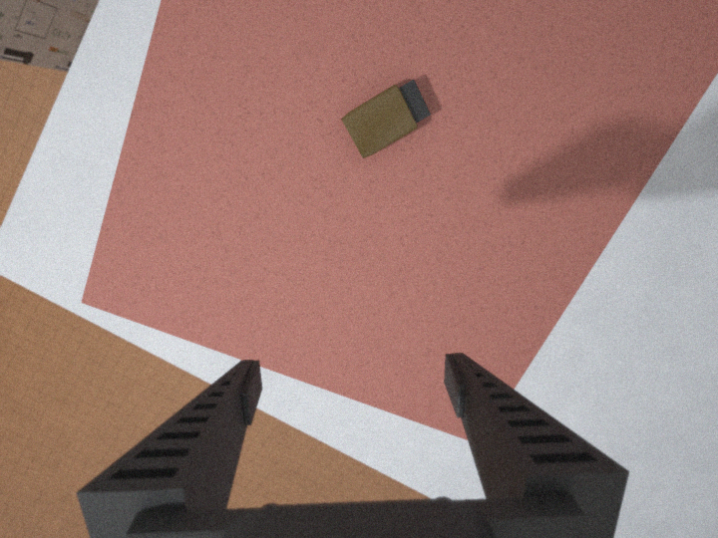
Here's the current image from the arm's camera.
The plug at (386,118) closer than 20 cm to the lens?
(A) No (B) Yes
A
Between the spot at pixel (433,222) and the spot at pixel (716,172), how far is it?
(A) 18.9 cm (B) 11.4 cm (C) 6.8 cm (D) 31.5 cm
A
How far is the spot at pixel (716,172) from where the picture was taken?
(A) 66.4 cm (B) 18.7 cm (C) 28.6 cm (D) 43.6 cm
C
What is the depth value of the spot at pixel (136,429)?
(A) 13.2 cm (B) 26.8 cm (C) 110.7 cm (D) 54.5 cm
C
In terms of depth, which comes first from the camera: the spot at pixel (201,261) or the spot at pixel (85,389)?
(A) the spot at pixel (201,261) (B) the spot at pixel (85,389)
A
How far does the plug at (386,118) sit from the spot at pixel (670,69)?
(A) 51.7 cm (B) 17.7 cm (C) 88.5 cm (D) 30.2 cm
B
